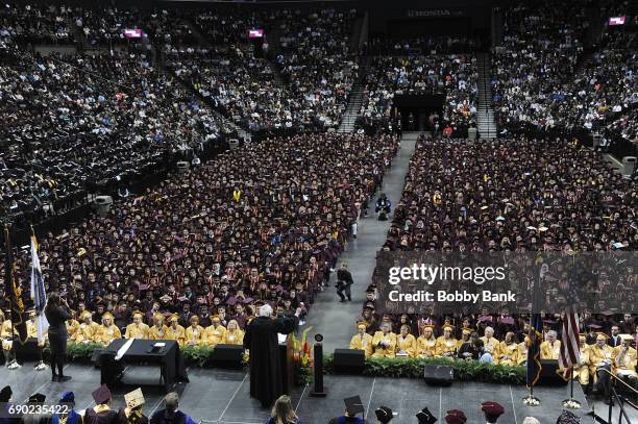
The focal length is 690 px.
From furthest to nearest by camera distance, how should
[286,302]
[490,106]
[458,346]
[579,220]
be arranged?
[490,106]
[579,220]
[286,302]
[458,346]

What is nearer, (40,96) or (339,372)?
(339,372)

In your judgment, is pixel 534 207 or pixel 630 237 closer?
pixel 630 237

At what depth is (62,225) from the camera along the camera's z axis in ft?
86.0

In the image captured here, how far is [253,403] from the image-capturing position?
36.0 feet

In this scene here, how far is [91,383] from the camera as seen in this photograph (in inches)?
470

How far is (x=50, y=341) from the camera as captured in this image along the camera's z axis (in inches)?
452

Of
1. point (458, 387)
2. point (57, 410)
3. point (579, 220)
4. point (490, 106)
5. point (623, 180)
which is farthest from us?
point (490, 106)

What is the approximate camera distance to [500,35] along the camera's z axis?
185 ft

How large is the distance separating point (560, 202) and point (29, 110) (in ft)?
87.0

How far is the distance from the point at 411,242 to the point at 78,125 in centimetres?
2339

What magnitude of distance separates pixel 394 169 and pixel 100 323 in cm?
2260

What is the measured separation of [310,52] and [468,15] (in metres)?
14.3

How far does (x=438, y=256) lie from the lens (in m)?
18.1

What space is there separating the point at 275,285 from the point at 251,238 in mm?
4458

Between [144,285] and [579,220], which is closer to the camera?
[144,285]

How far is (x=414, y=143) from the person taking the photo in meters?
44.3

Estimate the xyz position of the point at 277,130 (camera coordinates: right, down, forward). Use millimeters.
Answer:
(-2768, -5465, 46312)

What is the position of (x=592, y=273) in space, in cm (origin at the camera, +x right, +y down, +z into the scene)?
(661, 149, 1664)

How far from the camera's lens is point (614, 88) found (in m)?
43.4

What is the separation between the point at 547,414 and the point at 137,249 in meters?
14.4

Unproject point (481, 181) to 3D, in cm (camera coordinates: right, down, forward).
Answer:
(660, -123, 2805)

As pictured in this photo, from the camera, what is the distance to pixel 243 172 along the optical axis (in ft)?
107
